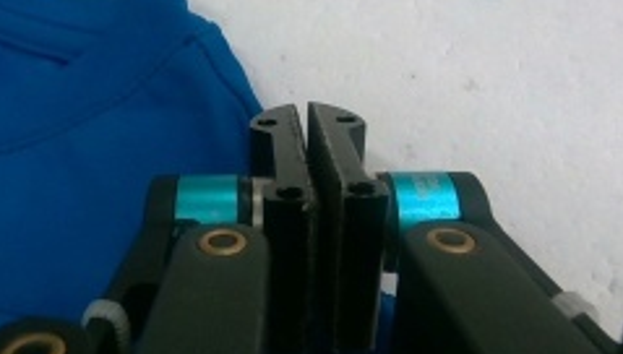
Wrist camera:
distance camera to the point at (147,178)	11.0 centimeters
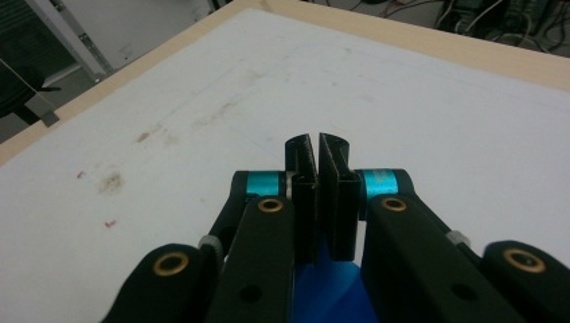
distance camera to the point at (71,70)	171.2 centimeters
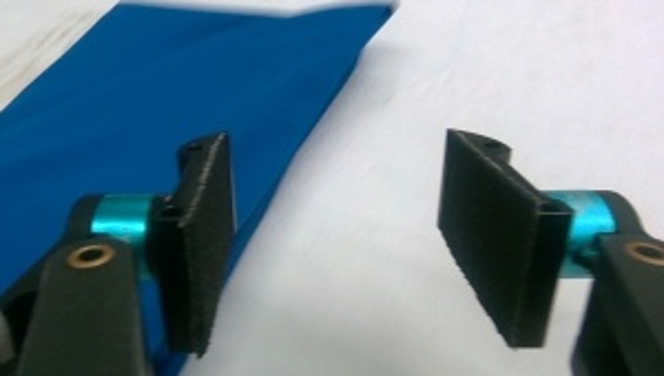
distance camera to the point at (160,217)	7.5 centimeters
